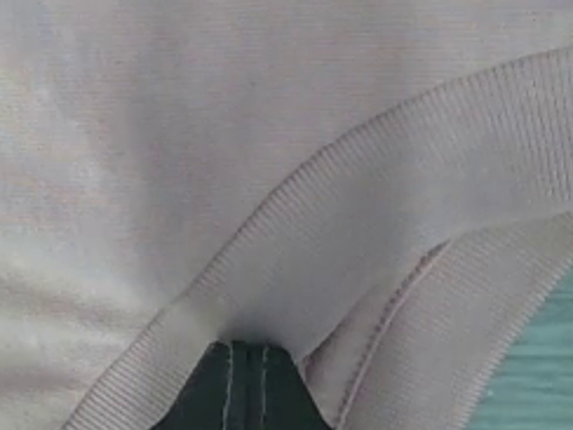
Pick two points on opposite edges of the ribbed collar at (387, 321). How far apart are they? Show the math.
True size ~ 4.7 cm
Opposite edges: (264, 205), (473, 401)
Apparent size = sqrt((473 - 264)**2 + (401 - 205)**2) = 287 px
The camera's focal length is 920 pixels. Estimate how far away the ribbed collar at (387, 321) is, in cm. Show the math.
Depth = focal length * true size / apparent size = 920 * 4.7 / 287 = 15.1 cm
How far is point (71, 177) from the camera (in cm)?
14.0
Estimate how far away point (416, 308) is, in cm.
14.6
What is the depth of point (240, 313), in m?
0.147
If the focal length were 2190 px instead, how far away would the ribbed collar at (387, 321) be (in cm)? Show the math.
Depth = focal length * true size / apparent size = 2190 * 4.7 / 287 = 35.9 cm
